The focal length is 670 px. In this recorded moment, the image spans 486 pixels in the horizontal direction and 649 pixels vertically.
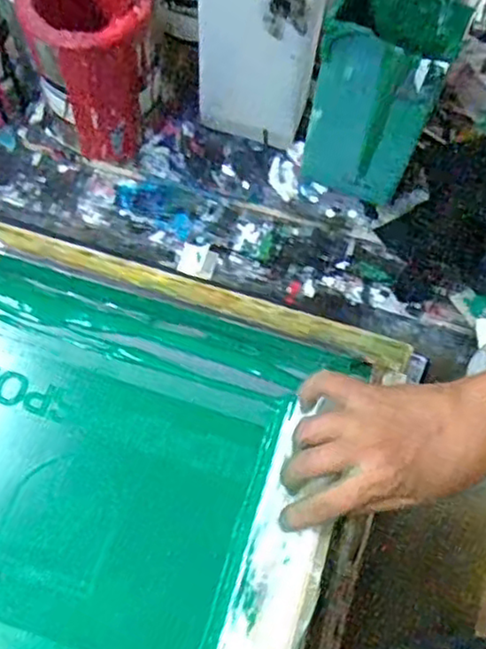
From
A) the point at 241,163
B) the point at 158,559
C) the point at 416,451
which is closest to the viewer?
the point at 416,451

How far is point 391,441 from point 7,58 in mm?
515

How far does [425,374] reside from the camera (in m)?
0.618

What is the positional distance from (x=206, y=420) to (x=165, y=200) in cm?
22.5

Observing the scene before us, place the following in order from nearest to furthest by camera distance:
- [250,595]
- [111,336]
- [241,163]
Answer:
[250,595]
[111,336]
[241,163]

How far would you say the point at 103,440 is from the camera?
0.577 m

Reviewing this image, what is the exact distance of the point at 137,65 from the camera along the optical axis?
23.43 inches

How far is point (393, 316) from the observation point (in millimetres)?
638

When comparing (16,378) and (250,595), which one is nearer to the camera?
(250,595)

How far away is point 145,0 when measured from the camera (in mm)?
566

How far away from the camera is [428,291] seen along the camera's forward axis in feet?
2.118

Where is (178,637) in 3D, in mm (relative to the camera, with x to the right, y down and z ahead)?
(-51, 250, 518)

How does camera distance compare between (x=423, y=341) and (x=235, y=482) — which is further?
(x=423, y=341)

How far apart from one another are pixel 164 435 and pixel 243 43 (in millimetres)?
337

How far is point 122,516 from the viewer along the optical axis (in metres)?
0.559

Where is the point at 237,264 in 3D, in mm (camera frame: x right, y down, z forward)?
(-5, -56, 649)

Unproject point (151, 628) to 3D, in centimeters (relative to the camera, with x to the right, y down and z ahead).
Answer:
(-7.3, 24.3, 51.9)

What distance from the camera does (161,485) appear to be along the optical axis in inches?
22.48

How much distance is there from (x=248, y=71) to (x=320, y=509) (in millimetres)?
387

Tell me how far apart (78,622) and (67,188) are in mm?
407

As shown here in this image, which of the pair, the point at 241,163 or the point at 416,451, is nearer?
the point at 416,451

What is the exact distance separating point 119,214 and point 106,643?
39.1cm

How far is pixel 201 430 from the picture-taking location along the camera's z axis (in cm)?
58.4
